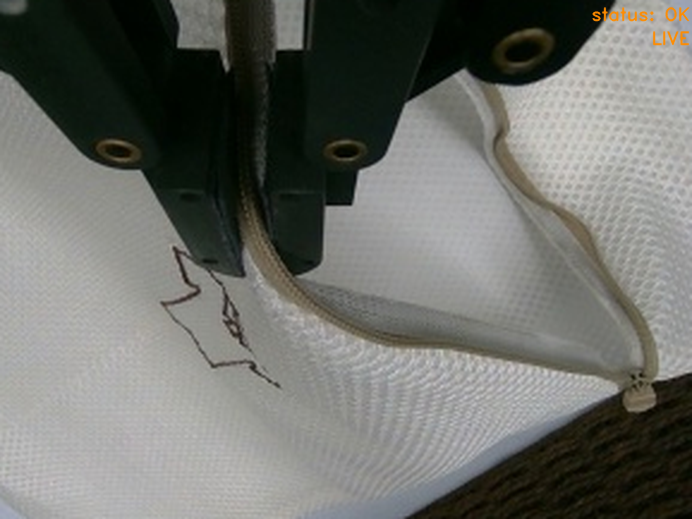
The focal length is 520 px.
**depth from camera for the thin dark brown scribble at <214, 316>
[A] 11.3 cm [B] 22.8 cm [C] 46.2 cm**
B

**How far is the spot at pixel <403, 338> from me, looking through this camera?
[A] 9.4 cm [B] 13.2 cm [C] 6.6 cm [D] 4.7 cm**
B

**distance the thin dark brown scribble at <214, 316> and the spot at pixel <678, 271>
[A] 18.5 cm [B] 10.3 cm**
A

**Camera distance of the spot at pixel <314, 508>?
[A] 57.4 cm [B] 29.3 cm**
B

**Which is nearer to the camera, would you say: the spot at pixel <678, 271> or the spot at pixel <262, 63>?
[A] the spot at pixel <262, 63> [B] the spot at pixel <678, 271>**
A

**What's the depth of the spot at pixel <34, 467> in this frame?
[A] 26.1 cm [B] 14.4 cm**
A

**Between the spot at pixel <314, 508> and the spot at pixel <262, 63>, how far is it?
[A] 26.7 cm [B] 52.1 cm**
A

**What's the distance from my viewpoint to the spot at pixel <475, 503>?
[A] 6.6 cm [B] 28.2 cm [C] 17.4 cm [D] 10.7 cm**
B

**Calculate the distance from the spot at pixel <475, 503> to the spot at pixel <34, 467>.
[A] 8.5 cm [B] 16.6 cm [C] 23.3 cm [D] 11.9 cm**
C

